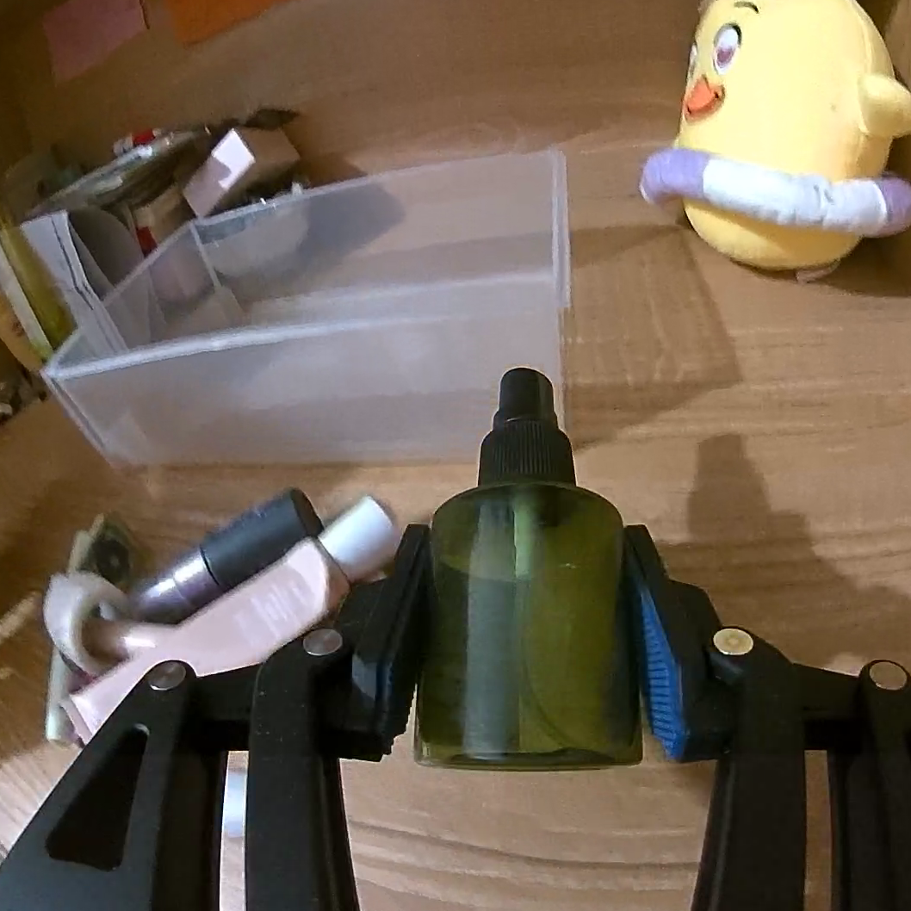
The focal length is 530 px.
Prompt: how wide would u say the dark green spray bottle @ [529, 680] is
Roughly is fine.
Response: The physical width of the dark green spray bottle @ [529, 680] comes out to 0.03 metres.

